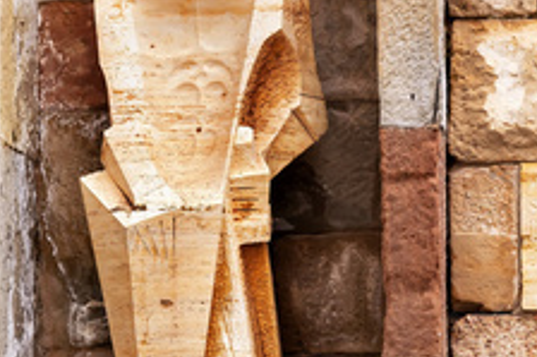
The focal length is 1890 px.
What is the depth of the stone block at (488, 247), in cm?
524.2
